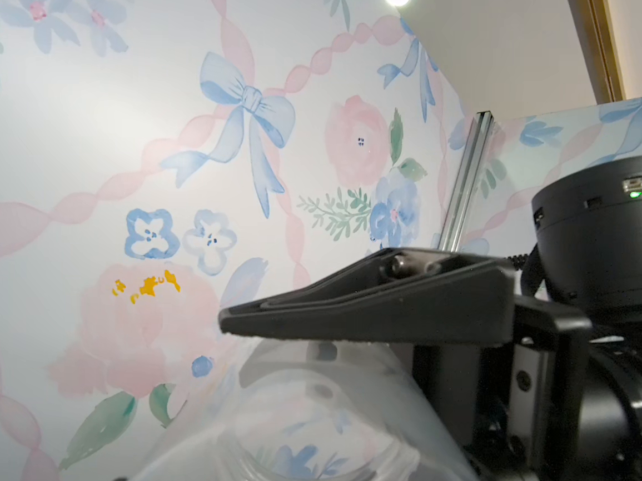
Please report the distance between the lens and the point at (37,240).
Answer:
33.6 centimeters
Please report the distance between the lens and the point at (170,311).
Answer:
42.5 centimeters
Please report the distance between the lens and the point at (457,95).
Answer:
83.6 centimeters
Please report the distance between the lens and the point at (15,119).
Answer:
32.6 centimeters
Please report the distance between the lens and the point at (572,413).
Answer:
10.0 centimeters
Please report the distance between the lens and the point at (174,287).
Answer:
42.7 centimeters
